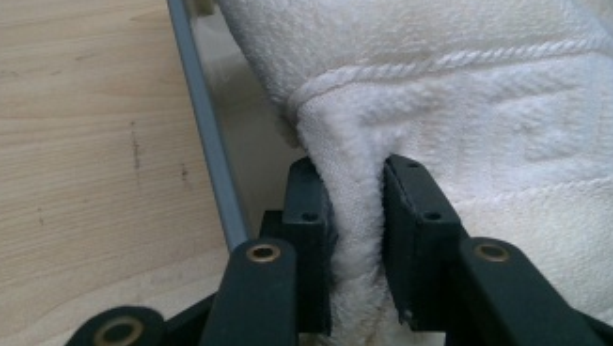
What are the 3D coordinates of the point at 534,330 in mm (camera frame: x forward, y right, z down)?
(53, 30, 21)

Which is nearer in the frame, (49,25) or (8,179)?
(8,179)

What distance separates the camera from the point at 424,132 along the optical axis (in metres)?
0.109

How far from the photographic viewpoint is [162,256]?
6.87 inches

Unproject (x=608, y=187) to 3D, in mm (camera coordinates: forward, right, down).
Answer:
(123, 93, 4)

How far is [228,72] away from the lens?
0.228 m

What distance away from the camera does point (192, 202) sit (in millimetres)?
188

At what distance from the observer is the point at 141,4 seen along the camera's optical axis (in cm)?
25.5

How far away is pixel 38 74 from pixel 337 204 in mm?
208

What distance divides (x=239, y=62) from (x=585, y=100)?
169 mm

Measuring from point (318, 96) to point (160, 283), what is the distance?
0.116 meters

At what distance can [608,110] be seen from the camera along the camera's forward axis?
12.7 cm

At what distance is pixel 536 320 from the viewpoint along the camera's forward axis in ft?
0.181

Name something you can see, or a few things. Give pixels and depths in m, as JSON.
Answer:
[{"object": "towel", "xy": [478, 81], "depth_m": 0.114}]

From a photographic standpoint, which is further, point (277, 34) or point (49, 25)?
point (49, 25)

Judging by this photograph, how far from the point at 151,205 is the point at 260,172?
52 mm

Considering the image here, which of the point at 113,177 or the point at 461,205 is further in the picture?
the point at 113,177

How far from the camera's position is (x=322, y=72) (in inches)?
3.78
